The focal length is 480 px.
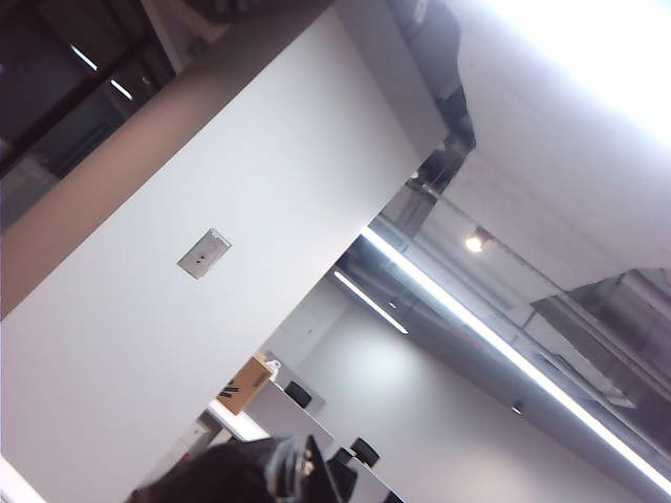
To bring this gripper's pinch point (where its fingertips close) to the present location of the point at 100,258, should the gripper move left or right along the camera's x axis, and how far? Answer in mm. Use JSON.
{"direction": "left", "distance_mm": 941}

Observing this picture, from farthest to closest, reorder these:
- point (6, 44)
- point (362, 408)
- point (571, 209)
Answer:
1. point (362, 408)
2. point (6, 44)
3. point (571, 209)

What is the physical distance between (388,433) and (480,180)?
11.946 ft

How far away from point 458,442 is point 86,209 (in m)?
4.589

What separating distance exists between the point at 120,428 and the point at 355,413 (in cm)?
379.0

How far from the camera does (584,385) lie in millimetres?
3931

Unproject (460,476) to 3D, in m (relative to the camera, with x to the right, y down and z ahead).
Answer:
(1.252, 2.375, 5.029)

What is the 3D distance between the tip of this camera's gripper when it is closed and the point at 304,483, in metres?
0.015

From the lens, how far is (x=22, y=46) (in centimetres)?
346.2

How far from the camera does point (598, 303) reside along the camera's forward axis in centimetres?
347.5

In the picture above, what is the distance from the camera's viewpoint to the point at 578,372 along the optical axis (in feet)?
13.069

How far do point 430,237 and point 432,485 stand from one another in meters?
2.755

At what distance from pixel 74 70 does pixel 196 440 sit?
3001mm

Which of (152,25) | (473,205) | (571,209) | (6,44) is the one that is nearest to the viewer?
(571,209)

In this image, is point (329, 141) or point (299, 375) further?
point (299, 375)

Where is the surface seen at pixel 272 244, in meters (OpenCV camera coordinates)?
(-0.337, -0.026, 2.309)

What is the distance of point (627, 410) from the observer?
12.497 feet

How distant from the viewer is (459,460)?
16.819 ft

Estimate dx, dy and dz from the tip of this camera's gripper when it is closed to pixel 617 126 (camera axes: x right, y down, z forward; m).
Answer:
(0.888, -0.432, 1.433)

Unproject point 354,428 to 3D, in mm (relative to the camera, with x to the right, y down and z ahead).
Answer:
(153, 2026, 5437)

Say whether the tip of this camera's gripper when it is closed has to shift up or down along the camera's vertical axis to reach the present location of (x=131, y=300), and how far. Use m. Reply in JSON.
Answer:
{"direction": "down", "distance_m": 0.172}

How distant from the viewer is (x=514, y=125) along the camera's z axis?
1899mm

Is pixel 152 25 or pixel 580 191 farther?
pixel 152 25

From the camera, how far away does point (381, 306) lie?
20.788 ft

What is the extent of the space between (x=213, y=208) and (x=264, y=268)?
40.2cm

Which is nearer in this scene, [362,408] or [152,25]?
[152,25]

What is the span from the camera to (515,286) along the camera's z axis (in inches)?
142.42
